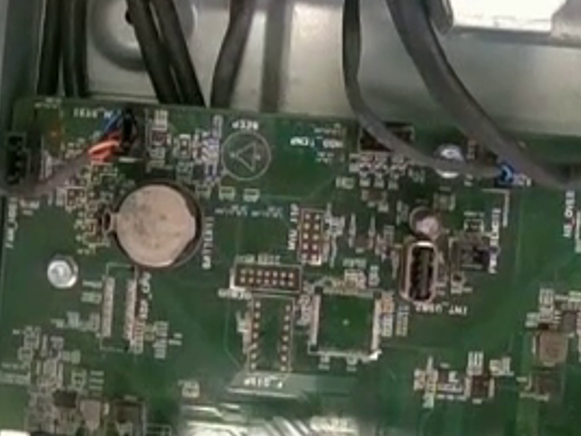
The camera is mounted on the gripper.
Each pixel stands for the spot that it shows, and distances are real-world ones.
Operator: Quick check: how far is the spot at pixel (220, 35) from the spot at pixel (371, 79)? Reply in plain English.
Robot: The 3D distance between the spot at pixel (220, 35) and the spot at pixel (371, 79) comes to 4.3 cm.
Operator: Please tell me the depth of the spot at pixel (220, 35) as seen from the camera. Reply in plain English.
Robot: The spot at pixel (220, 35) has a depth from the camera of 23.2 cm.
Operator: What depth does the camera see the spot at pixel (371, 79) at? Reply in plain English.
Robot: The distance between the lens and the spot at pixel (371, 79) is 22.6 cm.
Operator: Estimate the camera's range to the spot at pixel (14, 345). Reply in plain English.
Robot: The spot at pixel (14, 345) appears at a camera distance of 22.1 cm.
Operator: How far from the camera would you say the spot at pixel (545, 328) is? Reply in plain English.
Robot: Looking through the camera, the spot at pixel (545, 328) is about 21.3 cm away.
Operator: Give me the range from the camera to the spot at pixel (124, 111). Reply in plain English.
Robot: The camera is separated from the spot at pixel (124, 111) by 20.1 cm.
